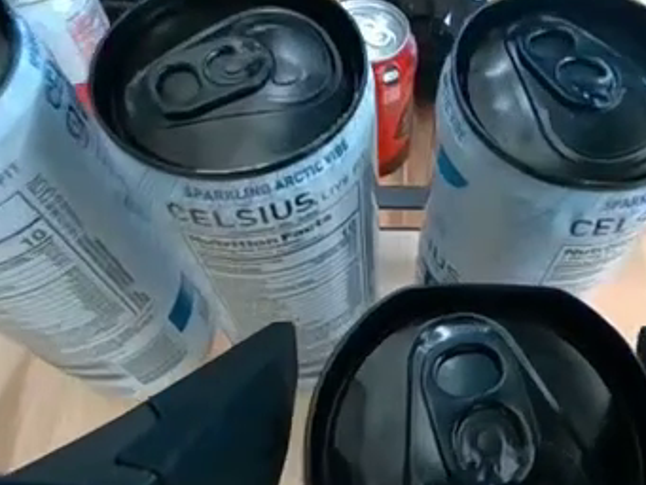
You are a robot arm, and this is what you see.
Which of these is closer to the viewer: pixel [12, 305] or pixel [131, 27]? Between pixel [12, 305] and pixel [131, 27], the one closer to the camera is pixel [131, 27].
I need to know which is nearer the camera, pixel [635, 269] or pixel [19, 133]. Depth-wise, of pixel [635, 269] and pixel [19, 133], the nearer is pixel [19, 133].
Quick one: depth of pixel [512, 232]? The distance between the lens and pixel [512, 232] is 4.8 inches.
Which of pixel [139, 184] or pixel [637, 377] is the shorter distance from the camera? Comparing pixel [139, 184] and pixel [637, 377], the smaller distance from the camera belongs to pixel [637, 377].
